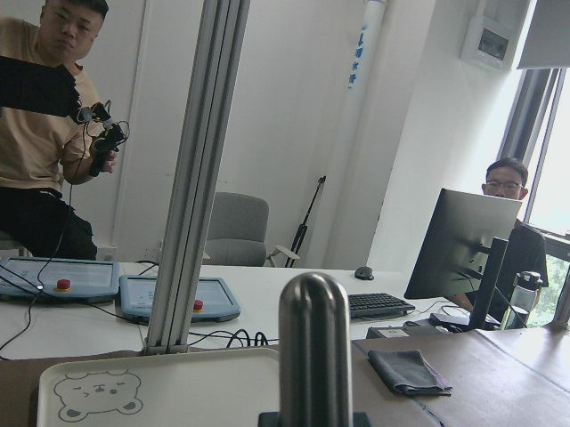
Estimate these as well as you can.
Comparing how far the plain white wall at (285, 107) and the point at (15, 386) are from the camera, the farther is the plain white wall at (285, 107).
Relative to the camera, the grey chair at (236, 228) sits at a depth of 2.3 metres.
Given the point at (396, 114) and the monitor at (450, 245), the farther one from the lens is the point at (396, 114).
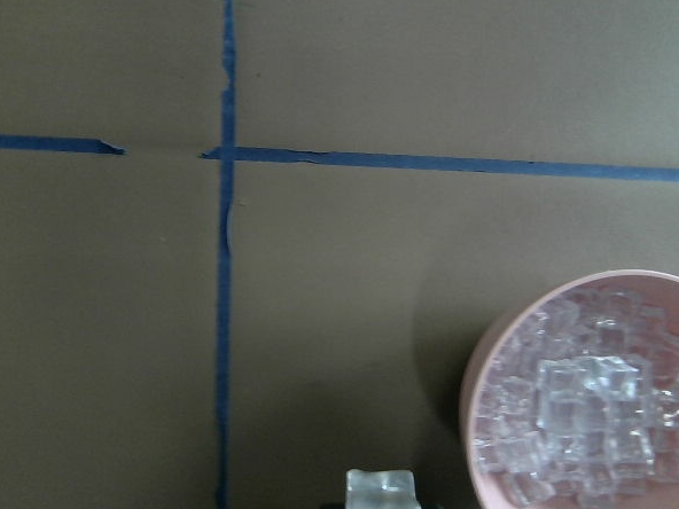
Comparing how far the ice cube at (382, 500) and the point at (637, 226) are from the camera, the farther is the point at (637, 226).
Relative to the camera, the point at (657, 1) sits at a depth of 0.4 metres.
